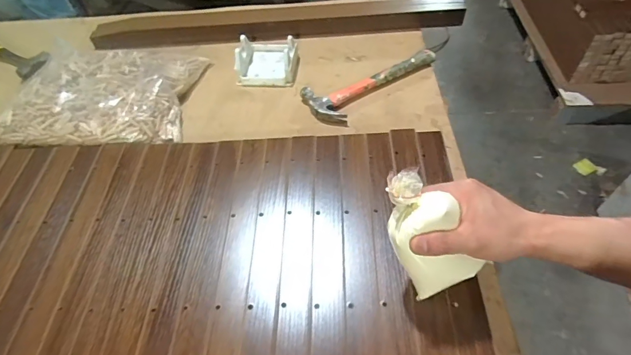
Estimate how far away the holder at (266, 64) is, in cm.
74.6
